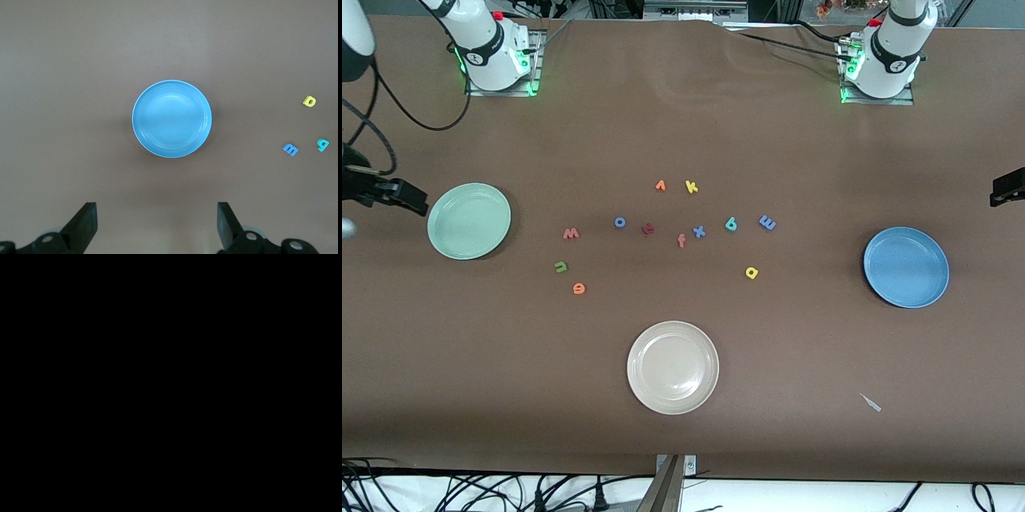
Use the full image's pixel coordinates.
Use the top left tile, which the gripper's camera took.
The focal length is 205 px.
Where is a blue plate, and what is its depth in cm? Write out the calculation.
Location: (171, 118)
Edge pixels: (131, 119), (211, 119)
Span in pixels = 211 − 131 = 80 px
Actual span ≈ 19.8 cm
Distance from the camera = focal length × actual span / span in pixels = 205 × 19.8 / 80 = 50.7 cm
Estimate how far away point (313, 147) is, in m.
0.55
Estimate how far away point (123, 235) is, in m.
0.61
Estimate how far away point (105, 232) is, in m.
0.61
